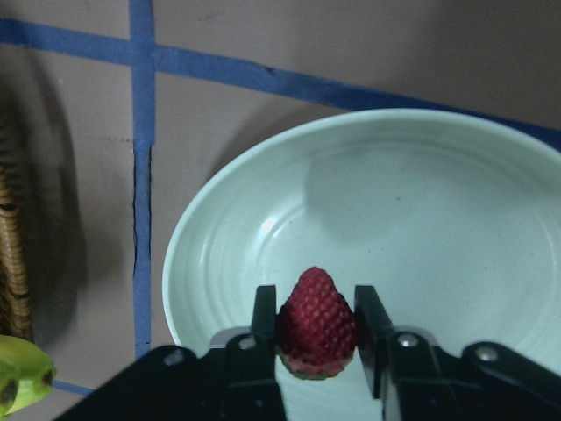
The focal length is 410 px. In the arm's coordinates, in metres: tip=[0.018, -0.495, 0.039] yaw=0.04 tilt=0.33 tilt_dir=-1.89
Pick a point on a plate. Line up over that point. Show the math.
Plate: at (427, 206)
Spot straight below the gripper: (317, 308)
Offset right in the image ≈ 0.043 m
Offset up in the image ≈ 0.028 m
Image right, in the arm's axes = (cos(yaw), sin(yaw)) = (cos(0.04), sin(0.04)) = (0.999, 0.040)
Image up, in the arm's axes = (-sin(yaw), cos(yaw)) = (-0.040, 0.999)
Move = offset right × image right + offset up × image up = 0.043 × (0.999, 0.040) + 0.028 × (-0.040, 0.999) = (0.042, 0.030) m
New position = tip + move = (0.018, -0.495) + (0.042, 0.030) = (0.060, -0.465) m
Distance to move = √(0.042² + 0.030²) = 0.052 m
Already lined up (within 0.02 m)? 0.052 ≥ 0.02, so no
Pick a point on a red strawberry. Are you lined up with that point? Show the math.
Red strawberry: at (316, 335)
Spot straight below the gripper: (317, 308)
Offset right in the image ≈ 0.001 m
Offset up in the image ≈ 0.009 m (measured parallel to the ground, though from here the point appears below the landing spot)
Image right, in the arm's axes = (cos(yaw), sin(yaw)) = (cos(0.04), sin(0.04)) = (0.999, 0.040)
Image up, in the arm's axes = (-sin(yaw), cos(yaw)) = (-0.040, 0.999)
Move = offset right × image right + offset up × image up = 0.001 × (0.999, 0.040) + 0.009 × (-0.040, 0.999) = (0.001, 0.009) m
New position = tip + move = (0.018, -0.495) + (0.001, 0.009) = (0.019, -0.486) m
Distance to move = √(0.001² + 0.009²) = 0.009 m
Lined up (within 0.02 m)? 0.009 < 0.02, so yes
